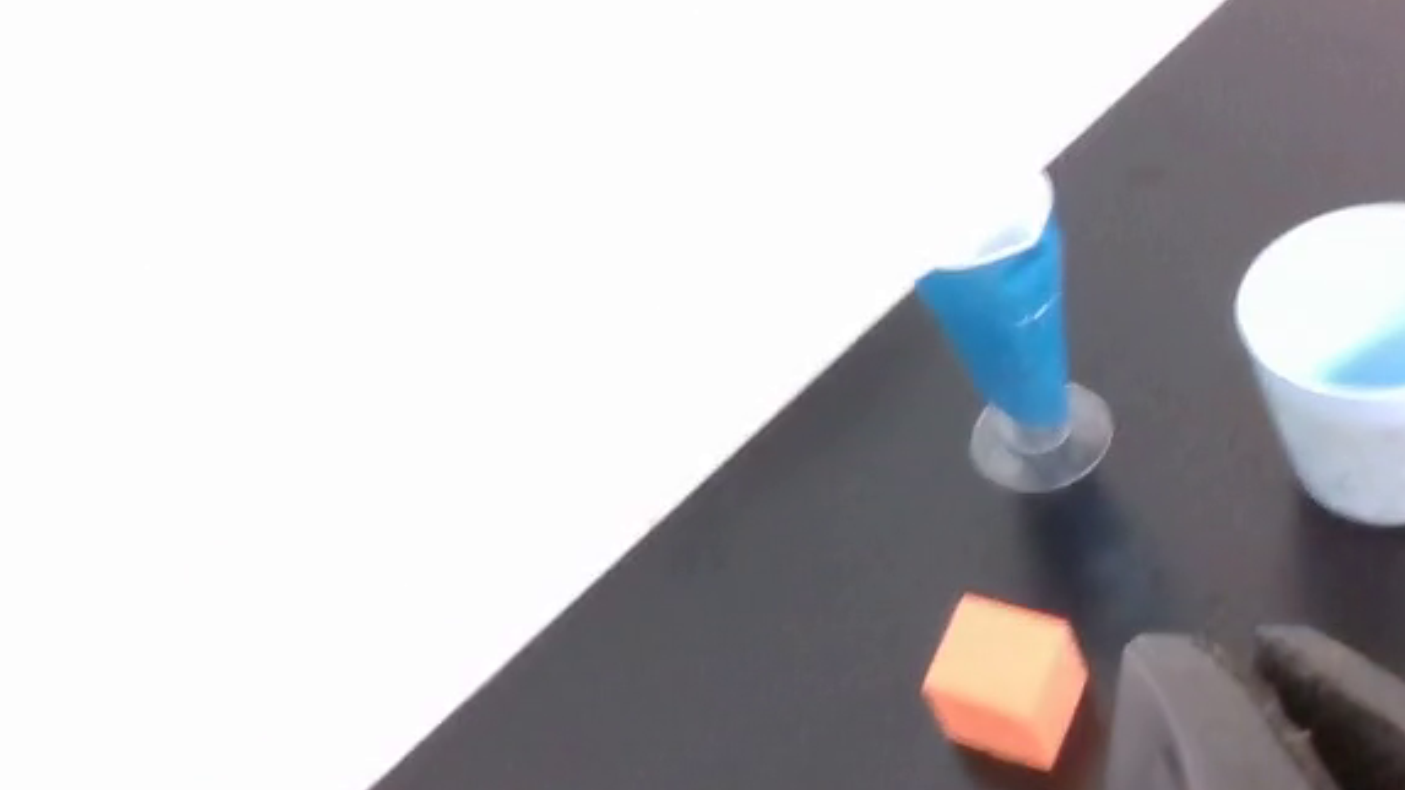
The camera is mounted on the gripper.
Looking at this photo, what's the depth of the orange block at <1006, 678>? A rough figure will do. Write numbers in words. forty-eight centimetres
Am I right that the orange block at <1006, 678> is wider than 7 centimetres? no
